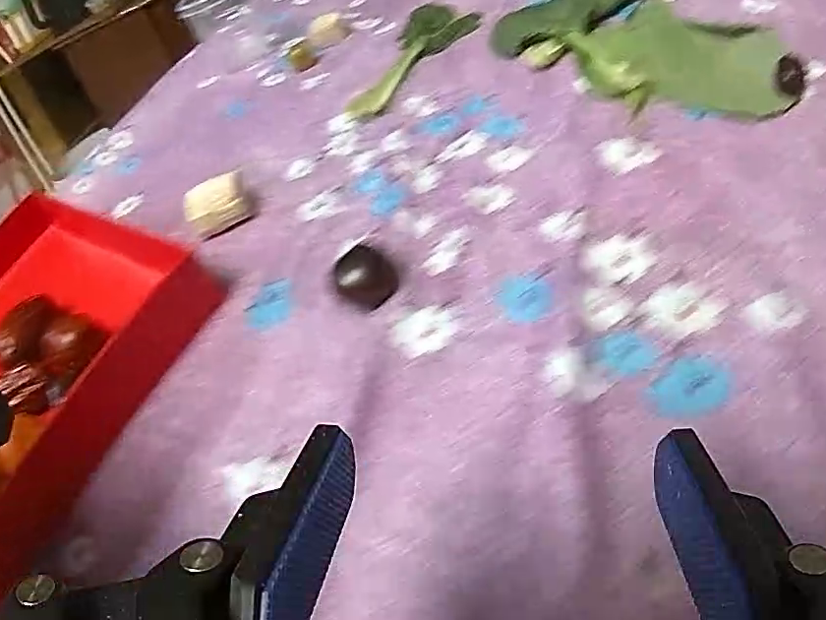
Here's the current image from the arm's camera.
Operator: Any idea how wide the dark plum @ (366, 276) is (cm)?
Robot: 2.6 centimetres.
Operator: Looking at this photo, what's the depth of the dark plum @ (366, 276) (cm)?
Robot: 23.3 centimetres.
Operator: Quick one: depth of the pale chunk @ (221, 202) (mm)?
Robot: 299 millimetres.
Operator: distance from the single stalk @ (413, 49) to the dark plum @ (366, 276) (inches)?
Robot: 9.1 inches.
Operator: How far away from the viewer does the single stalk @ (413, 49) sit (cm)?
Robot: 39.9 centimetres.
